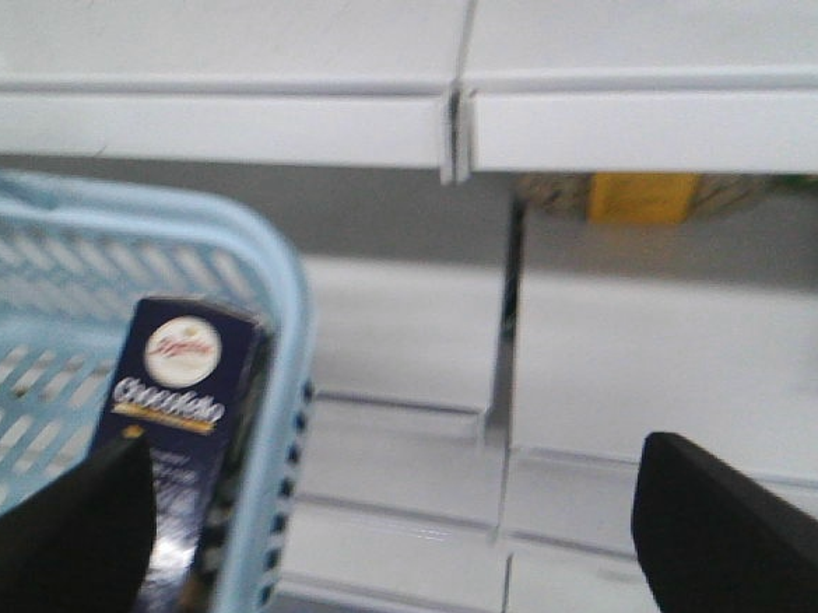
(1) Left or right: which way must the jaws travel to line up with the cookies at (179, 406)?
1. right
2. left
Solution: 2. left
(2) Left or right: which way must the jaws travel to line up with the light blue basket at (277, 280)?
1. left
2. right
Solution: 1. left
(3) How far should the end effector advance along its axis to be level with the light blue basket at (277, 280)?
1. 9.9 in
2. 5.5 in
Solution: 2. 5.5 in
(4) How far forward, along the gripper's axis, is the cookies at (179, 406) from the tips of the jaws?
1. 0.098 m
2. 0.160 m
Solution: 1. 0.098 m
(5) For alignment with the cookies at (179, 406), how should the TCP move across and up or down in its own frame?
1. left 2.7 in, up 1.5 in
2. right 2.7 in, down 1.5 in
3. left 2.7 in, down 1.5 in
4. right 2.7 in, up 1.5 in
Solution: 3. left 2.7 in, down 1.5 in
